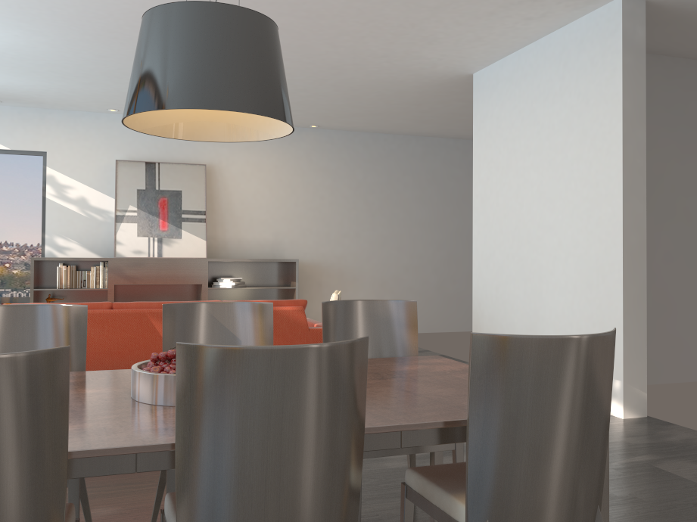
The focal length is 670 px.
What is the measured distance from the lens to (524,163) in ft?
20.3

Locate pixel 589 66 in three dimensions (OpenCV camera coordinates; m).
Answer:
(1.92, -1.55, 5.31)

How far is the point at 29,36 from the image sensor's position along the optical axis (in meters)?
6.01

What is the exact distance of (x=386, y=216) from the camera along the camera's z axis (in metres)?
10.5

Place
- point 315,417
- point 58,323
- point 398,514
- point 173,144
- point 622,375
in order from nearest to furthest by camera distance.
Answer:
1. point 315,417
2. point 58,323
3. point 398,514
4. point 622,375
5. point 173,144

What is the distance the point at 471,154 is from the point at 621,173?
613cm

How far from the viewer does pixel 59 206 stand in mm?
9004

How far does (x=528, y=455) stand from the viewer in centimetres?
178

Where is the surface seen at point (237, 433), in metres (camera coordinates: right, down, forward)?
(-0.25, 0.39, 1.51)

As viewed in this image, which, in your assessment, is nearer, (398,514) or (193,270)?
(398,514)

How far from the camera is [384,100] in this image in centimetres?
833

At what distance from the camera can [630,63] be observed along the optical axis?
4.98 m

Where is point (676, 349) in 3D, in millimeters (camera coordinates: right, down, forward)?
(3153, 853, 6438)

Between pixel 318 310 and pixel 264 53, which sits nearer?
pixel 264 53

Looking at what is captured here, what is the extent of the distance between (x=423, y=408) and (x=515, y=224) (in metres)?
4.54

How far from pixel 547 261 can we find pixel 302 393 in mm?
4690

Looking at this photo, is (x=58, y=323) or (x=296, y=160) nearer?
(x=58, y=323)

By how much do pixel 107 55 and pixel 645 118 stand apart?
494 cm

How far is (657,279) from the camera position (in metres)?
6.36

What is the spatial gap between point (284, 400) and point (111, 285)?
7627mm

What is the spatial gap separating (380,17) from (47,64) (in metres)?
3.66

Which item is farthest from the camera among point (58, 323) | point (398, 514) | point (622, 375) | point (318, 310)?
point (318, 310)

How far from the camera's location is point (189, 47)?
6.60ft
